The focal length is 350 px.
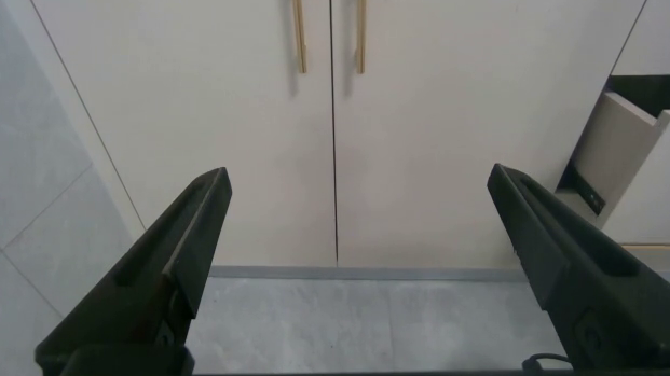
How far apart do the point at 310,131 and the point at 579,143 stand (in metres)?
0.46

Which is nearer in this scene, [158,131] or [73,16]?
[73,16]

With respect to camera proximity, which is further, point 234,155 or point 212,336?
point 212,336

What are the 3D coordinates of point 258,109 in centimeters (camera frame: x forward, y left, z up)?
(55.2, 12.0, 12.3)

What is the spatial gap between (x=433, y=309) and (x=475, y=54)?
60.7cm

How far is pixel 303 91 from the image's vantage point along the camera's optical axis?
1.742 feet

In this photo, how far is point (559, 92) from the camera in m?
0.53

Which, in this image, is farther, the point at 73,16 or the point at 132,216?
the point at 132,216

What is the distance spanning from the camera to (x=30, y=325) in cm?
53.7

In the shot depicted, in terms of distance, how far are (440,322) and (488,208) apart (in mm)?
329

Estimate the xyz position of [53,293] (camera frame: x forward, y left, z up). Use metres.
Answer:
(0.574, 0.467, -0.176)

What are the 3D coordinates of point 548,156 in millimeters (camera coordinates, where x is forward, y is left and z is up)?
(595, -363, 53)

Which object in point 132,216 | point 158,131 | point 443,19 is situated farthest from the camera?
point 132,216

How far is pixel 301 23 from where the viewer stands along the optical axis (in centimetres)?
46.6

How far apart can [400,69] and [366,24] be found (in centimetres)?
8.1

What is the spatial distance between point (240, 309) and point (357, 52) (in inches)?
26.28

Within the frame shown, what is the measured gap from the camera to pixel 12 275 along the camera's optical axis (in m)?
0.51

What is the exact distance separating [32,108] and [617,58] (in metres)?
0.86

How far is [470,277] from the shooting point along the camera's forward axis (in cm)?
86.4

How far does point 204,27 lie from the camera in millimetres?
481

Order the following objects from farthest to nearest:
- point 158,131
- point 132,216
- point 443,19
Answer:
point 132,216 → point 158,131 → point 443,19

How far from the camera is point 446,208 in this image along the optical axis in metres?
0.67

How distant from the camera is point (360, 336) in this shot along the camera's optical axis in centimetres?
80.8
